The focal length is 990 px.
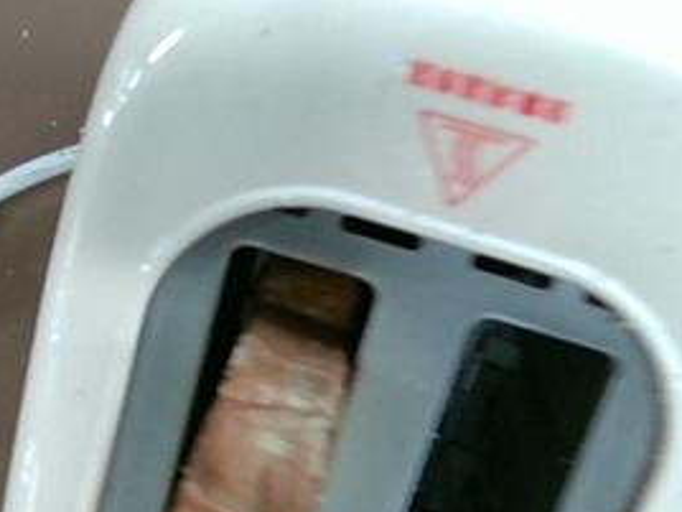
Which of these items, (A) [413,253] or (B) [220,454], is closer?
(B) [220,454]

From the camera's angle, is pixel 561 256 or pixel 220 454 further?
pixel 561 256

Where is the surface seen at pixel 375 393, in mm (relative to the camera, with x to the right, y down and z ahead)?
(6, 24, 167)

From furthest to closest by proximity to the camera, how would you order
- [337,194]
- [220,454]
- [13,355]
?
[13,355], [337,194], [220,454]

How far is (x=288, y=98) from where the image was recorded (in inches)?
5.90

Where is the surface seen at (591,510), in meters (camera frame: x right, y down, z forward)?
(0.043, 0.044, 0.168)

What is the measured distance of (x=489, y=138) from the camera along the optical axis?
0.491 ft

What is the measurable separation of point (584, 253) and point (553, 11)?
0.04 metres

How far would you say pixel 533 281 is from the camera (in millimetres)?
161

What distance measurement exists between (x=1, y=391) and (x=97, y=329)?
0.20 m

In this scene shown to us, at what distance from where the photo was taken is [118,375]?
0.17 m

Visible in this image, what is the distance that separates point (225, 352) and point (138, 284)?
2.1cm

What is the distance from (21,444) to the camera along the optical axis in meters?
0.17

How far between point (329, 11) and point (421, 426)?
6.9cm

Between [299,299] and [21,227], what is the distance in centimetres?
18.7

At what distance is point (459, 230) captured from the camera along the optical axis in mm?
154

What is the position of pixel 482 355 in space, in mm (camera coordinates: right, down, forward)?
(24, 17, 171)

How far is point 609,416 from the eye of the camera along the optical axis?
16.6cm

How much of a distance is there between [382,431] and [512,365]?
0.084 ft

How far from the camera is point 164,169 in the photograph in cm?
15.5

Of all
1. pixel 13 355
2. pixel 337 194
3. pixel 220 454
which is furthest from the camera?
pixel 13 355

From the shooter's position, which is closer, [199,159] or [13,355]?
[199,159]

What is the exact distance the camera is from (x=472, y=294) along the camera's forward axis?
16.1 centimetres
